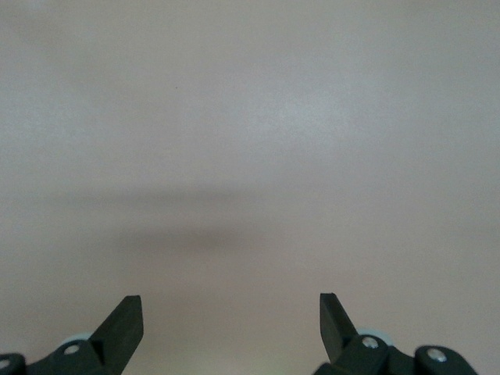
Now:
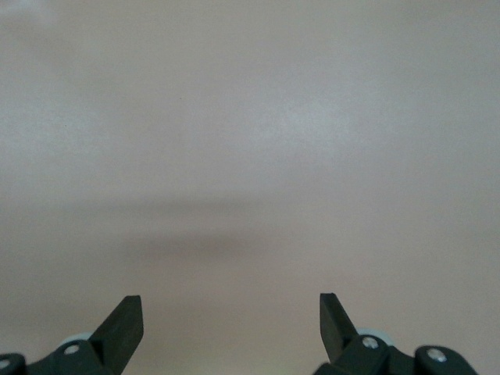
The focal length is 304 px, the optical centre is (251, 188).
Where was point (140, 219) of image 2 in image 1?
[134, 212]
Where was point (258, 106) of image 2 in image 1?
[257, 97]
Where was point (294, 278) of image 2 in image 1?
[290, 272]
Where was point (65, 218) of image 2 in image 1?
[56, 210]
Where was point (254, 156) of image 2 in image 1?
[251, 148]
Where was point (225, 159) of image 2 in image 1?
[222, 151]
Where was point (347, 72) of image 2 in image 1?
[347, 63]
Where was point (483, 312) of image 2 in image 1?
[477, 306]
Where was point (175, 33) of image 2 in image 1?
[171, 20]
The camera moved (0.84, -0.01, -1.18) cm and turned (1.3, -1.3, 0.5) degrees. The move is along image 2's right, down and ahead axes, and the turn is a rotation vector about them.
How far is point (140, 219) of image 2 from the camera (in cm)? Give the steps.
In image 1: (134, 212)
Lens distortion: small
Corrected for the turn = (134, 212) rotated by (-1.3, 1.3, -0.5) degrees = (142, 220)
Disparity in x = 142 - 140 = 2 px, too small to triangulate
Estimated depth ≈ 64.1 cm
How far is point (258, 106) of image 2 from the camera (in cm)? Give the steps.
In image 1: (257, 97)
Lens distortion: small
Corrected for the turn = (257, 97) rotated by (-1.3, 1.3, -0.5) degrees = (263, 104)
Disparity in x = 263 - 258 = 5 px, too small to triangulate
Estimated depth ≈ 60.8 cm
